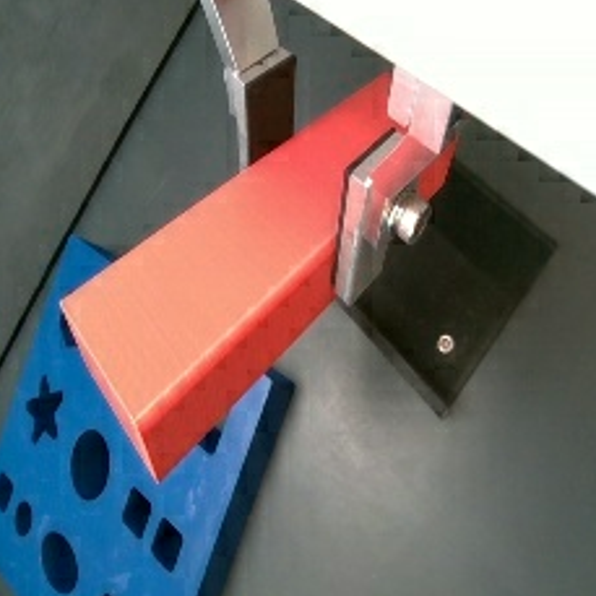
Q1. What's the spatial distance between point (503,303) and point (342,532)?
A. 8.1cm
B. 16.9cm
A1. B

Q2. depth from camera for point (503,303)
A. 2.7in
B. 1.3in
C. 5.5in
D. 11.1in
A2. D

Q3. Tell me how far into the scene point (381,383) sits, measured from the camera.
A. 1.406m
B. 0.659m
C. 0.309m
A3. C

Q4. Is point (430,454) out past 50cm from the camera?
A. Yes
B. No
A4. B

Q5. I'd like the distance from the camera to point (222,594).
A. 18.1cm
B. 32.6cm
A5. B

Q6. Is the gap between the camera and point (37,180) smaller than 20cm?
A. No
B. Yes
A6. A

